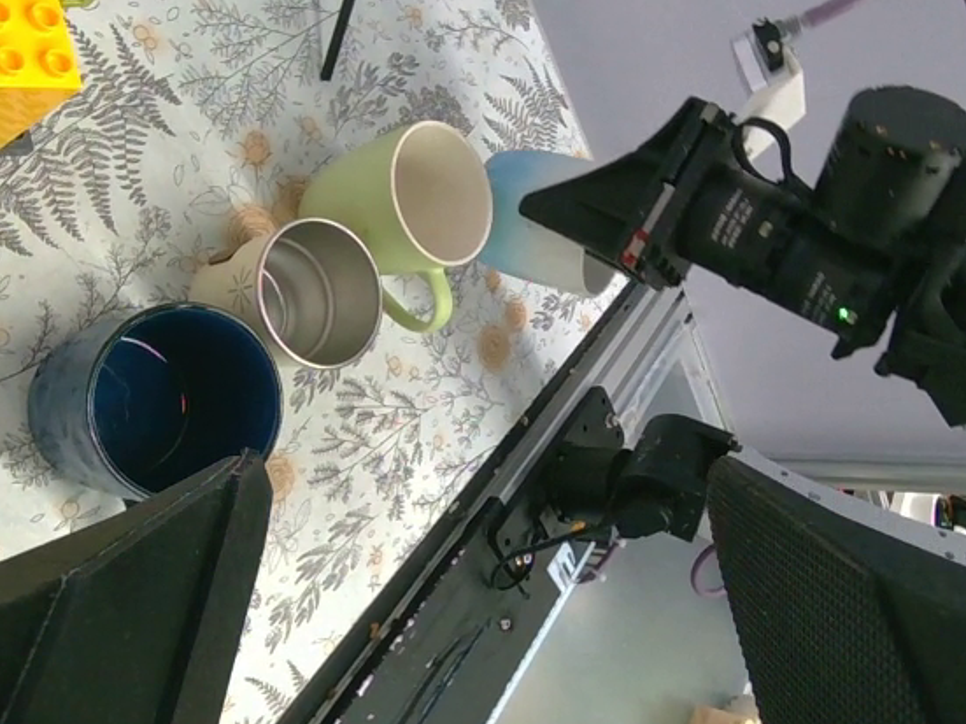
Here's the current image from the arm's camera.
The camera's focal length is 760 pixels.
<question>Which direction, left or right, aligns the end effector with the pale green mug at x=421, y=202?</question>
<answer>left</answer>
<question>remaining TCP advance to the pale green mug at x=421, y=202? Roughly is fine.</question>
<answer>12 in</answer>
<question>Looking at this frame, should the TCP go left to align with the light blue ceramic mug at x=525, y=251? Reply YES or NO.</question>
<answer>NO</answer>
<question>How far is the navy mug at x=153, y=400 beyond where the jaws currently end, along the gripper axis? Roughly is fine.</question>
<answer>6 in</answer>
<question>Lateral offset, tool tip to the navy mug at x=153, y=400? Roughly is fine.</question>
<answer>7 in left</answer>
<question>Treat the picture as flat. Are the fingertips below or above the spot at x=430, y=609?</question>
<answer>above</answer>
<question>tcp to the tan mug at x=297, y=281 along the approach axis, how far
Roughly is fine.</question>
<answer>9 in</answer>
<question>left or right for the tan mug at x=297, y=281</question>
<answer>left</answer>
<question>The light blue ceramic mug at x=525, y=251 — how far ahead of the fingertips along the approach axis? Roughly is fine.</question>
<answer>12 in</answer>
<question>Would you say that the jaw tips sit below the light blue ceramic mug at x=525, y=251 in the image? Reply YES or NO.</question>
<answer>YES</answer>
